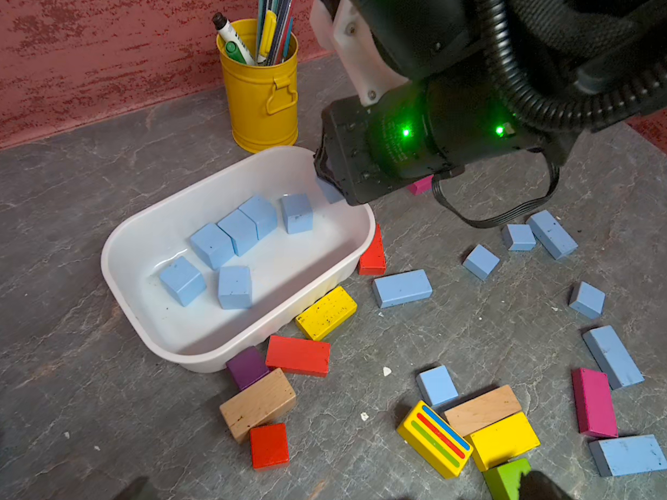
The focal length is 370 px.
Prompt: Would shifting the gripper to the right, as the camera sees it, shrink its sideways misalignment with the blue block located at (608, 350)?
Response: Yes.

Prompt: If someone pokes the left side of the red block located at (301, 357) from the camera's perspective, does it slide closer or farther with respect to the magenta block located at (597, 421)?
Response: Closer.

Prompt: If you number the objects in this photo along a horizontal line so that the blue block located at (608, 350) gets a larger number than the red block located at (301, 357), do you start counting from the right or left?
Response: Left.

Prompt: If the robot kept only the right half of the image, would the part of the white tray located at (197, 334) still be visible?
Response: No.

